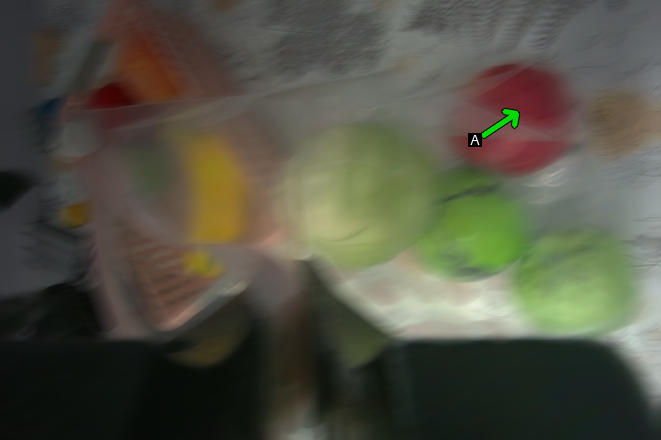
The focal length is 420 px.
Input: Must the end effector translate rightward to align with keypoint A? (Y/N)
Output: Y
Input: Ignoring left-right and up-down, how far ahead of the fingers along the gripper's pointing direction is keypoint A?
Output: 5.2 inches
